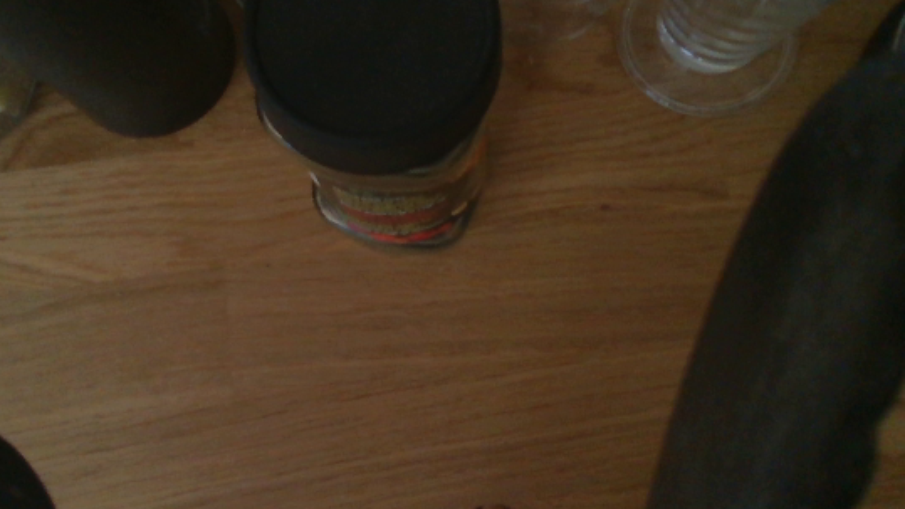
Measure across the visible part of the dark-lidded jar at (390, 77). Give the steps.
True size ≈ 6.1 cm
Edges: (252, 77), (497, 77)
Size in pixels = 497 − 252 = 245 px
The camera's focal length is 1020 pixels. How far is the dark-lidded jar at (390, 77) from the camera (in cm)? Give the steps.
Depth = focal length × true size / size in pixels = 1020 × 6.1 / 245 = 25.4 cm
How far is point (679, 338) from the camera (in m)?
0.388
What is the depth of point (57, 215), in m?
0.417
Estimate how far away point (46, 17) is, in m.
0.297
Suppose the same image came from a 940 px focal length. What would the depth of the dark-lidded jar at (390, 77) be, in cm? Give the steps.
Depth = focal length × true size / size in pixels = 940 × 6.1 / 245 = 23.4 cm
